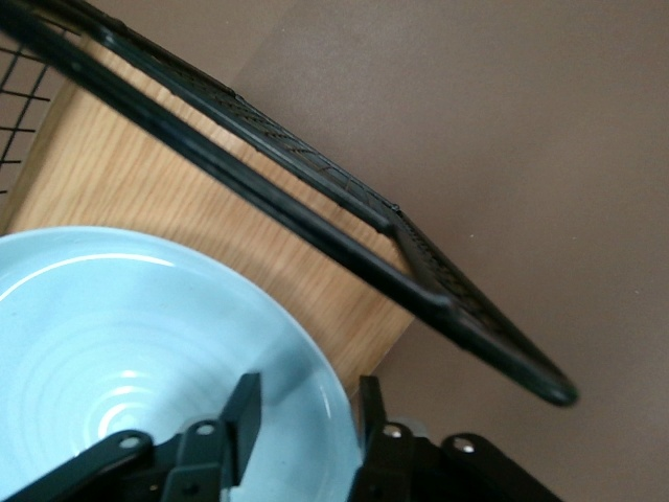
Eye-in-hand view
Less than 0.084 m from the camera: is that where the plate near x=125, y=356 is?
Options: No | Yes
No
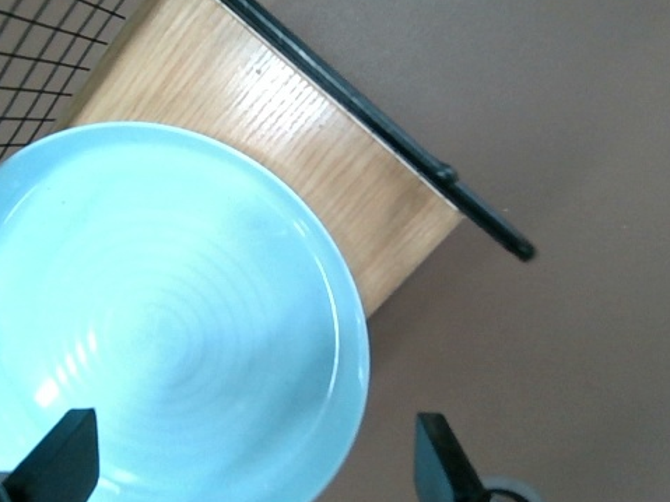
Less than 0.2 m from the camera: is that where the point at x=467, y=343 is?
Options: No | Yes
No
